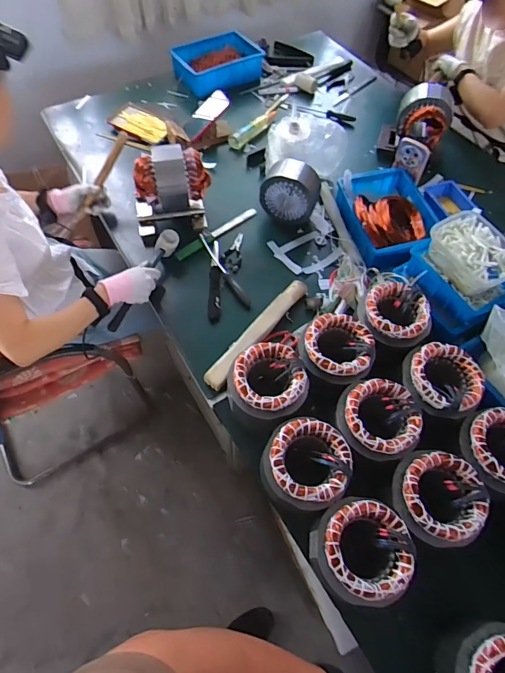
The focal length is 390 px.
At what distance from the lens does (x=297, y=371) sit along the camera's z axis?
736 millimetres

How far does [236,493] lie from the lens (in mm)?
1487

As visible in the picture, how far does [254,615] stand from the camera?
1263 mm

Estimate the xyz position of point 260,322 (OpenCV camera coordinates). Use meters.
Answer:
(0.018, -0.032, 0.904)

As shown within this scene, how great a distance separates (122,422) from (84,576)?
535 mm

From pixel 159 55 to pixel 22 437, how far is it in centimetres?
168.5

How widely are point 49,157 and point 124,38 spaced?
60.8cm

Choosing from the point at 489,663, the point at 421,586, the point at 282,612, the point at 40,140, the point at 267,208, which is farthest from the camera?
the point at 40,140

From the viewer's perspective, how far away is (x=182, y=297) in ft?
3.315

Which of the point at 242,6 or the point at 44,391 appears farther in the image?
the point at 242,6

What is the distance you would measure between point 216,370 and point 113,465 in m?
0.869

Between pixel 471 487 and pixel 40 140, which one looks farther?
pixel 40 140

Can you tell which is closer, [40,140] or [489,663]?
[489,663]

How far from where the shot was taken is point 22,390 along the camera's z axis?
1.098 m

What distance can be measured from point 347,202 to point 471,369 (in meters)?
0.549

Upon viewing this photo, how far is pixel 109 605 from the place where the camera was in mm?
1320

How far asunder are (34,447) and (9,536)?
0.311 m

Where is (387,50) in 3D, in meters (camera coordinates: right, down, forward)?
(0.789, -1.662, 2.287)

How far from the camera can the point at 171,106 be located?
1378 mm

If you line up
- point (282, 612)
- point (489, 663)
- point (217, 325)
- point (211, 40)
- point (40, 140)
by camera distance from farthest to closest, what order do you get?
point (40, 140)
point (211, 40)
point (282, 612)
point (217, 325)
point (489, 663)

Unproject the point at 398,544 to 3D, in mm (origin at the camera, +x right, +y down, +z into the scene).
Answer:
(223, 319, 601)

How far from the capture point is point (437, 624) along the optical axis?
0.623m

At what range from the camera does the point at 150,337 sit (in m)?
1.663
